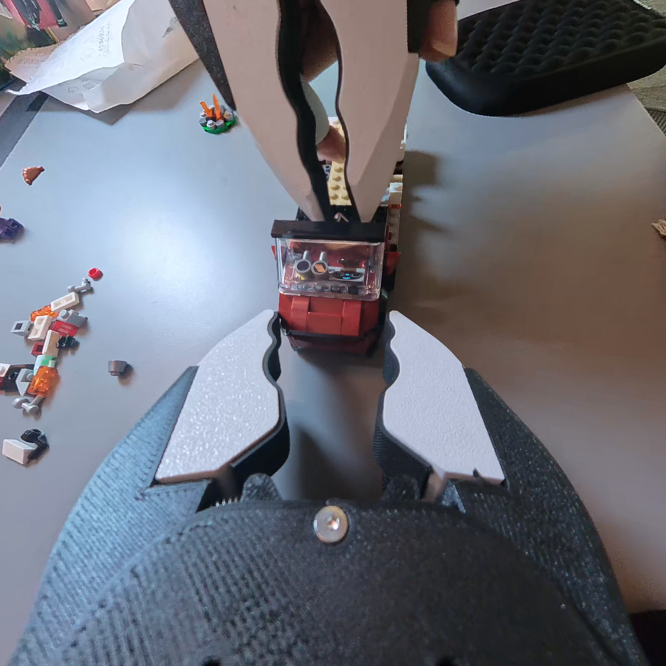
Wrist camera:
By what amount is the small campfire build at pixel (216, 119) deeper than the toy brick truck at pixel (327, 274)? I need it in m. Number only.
0.132
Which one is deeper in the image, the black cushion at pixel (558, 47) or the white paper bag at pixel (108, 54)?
white paper bag
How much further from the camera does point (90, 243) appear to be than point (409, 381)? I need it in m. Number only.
0.130
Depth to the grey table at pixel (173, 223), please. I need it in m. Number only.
0.217
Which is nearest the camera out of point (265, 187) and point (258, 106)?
point (258, 106)
